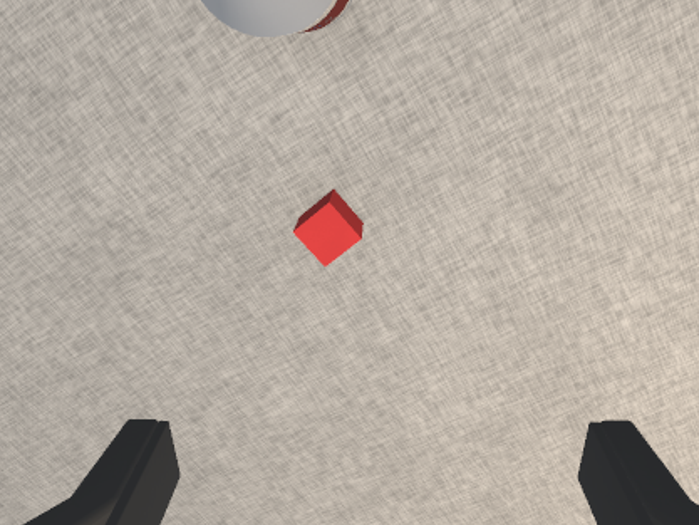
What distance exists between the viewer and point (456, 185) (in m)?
0.36

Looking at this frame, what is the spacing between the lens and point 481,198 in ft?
1.18

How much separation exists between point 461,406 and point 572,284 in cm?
12.5

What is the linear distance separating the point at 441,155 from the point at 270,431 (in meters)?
0.25

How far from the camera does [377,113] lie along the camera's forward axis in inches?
13.56

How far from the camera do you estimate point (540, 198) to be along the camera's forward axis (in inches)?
14.10

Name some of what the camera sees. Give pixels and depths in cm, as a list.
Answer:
- block [329,228]: 34.3 cm

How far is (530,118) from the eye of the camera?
0.34m

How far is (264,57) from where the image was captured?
0.34m

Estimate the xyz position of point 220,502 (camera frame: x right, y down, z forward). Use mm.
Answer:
(-111, 207, 479)

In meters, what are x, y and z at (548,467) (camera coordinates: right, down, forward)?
(0.162, 0.166, 0.443)

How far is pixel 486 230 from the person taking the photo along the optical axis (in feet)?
1.21

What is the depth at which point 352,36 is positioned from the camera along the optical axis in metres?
0.33
